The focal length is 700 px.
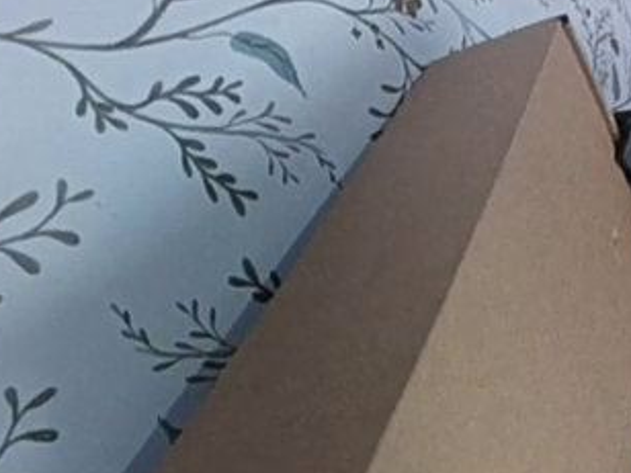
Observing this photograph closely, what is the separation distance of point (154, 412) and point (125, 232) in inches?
1.61

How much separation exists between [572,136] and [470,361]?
91mm

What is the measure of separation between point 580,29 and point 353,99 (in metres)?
0.19

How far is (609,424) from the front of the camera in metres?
0.17

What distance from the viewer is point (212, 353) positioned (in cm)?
16.2

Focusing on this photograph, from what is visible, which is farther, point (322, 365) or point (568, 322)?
point (568, 322)

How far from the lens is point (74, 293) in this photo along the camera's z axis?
5.55 inches

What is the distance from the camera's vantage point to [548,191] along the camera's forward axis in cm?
16.4

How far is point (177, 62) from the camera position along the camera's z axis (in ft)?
0.54

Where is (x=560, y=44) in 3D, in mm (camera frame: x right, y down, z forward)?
(72, -58, 193)

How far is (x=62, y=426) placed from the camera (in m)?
0.13

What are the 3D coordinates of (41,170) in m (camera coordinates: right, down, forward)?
(-0.057, -0.015, 0.139)

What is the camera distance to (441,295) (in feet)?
0.40

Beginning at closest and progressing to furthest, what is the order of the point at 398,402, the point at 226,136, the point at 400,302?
the point at 398,402, the point at 400,302, the point at 226,136

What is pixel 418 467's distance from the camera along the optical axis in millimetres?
107

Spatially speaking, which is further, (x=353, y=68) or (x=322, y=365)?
(x=353, y=68)

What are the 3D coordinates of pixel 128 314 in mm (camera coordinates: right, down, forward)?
(-41, 17, 149)

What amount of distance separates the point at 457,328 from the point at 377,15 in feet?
0.43

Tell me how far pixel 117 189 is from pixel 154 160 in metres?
0.01

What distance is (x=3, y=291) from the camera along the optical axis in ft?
0.43

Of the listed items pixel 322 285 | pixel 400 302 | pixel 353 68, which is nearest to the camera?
pixel 400 302
